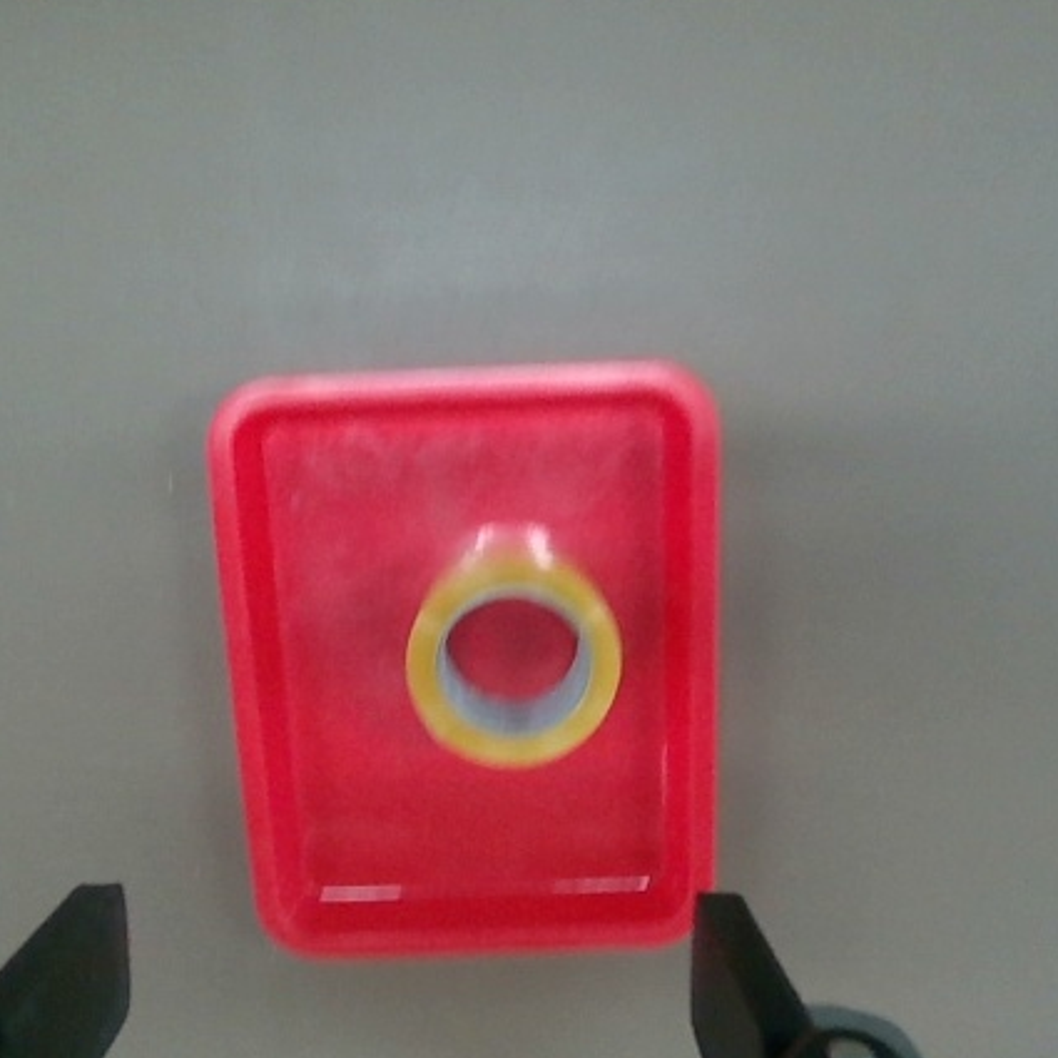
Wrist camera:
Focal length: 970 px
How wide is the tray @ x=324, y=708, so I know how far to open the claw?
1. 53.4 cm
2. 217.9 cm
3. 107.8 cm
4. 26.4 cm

4.

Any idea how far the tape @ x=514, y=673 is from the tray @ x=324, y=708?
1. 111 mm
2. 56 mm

1.

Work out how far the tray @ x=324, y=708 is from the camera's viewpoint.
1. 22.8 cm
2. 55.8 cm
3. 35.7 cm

2.

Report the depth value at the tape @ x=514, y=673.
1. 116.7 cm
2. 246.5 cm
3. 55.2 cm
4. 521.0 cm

3.

